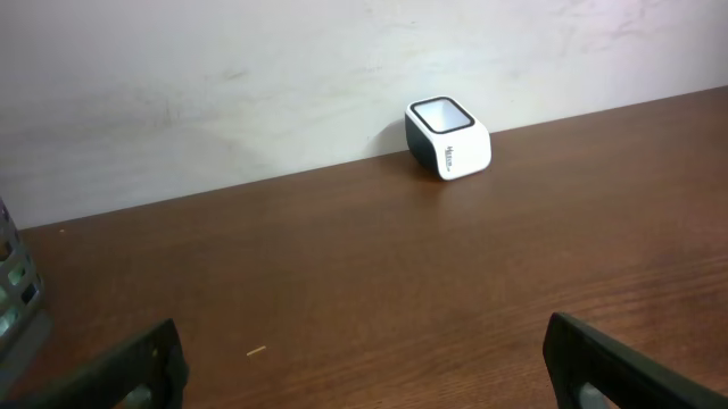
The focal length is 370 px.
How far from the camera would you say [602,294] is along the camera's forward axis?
1.045 ft

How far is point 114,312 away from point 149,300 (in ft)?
0.113

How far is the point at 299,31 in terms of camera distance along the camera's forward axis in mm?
540

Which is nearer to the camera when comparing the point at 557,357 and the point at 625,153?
the point at 557,357

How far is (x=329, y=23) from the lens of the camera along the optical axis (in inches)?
21.36

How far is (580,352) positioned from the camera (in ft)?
0.263

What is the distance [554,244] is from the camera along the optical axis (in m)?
0.385

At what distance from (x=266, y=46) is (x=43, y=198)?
0.428 meters

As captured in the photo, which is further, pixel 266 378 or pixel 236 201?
pixel 236 201

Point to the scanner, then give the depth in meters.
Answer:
[447,139], 0.516 meters

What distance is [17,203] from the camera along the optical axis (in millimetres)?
573

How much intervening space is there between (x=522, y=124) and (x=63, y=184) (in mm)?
785

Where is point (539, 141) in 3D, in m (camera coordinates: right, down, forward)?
(0.293, -0.108, 0.619)

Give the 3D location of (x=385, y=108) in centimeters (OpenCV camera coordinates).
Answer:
(3.2, -16.3, 62.0)

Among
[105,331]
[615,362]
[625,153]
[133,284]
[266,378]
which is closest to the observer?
[615,362]

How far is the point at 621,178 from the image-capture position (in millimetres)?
482

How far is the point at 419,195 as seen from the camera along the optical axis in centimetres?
51.5

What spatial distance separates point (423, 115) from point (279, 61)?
0.232 m
